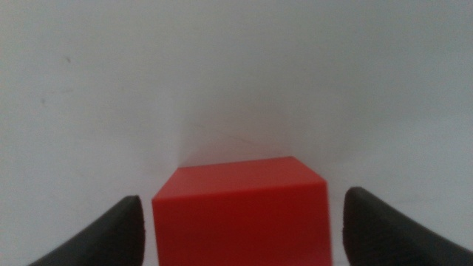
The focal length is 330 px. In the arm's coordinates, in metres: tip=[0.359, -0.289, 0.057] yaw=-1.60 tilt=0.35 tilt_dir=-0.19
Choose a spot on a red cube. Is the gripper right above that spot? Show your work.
Red cube: pixel (239, 218)
Going straight down, the gripper lands at: (250, 215)
Offset right in the picture ≈ -0.005 m
Offset up in the picture ≈ 0.003 m
Picture right, in the arm's axes = (cos(yaw), sin(yaw)) = (cos(-1.60), sin(-1.60)) = (-0.029, -1.000)
Picture up, in the arm's axes = (-sin(yaw), cos(yaw)) = (1.000, -0.029)
Move = offset right × picture right + offset up × picture up = -0.005 × (-0.029, -1.000) + 0.003 × (1.000, -0.029) = (0.003, 0.005) m
Goal = tip + move = (0.359, -0.289) + (0.003, 0.005) = (0.362, -0.284) m
Distance to move = √(0.003² + 0.005²) = 0.006 m
Lined up (within 0.02 m)? 0.006 < 0.02, so yes
